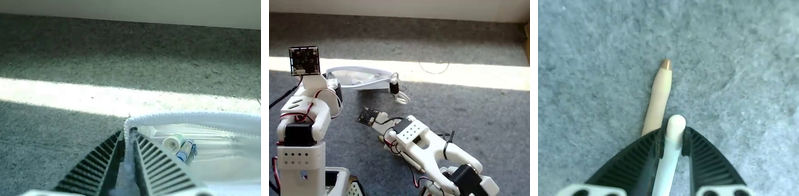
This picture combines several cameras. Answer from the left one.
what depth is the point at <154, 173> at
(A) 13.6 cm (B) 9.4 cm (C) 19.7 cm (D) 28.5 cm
B
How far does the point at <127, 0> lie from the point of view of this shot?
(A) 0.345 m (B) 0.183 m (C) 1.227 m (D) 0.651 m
A
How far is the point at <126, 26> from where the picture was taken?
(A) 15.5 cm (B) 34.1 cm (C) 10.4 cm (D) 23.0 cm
B
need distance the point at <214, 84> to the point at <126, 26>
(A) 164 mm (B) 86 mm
A
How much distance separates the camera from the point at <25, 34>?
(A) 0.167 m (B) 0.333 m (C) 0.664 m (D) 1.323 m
B
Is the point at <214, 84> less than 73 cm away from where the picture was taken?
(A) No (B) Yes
B
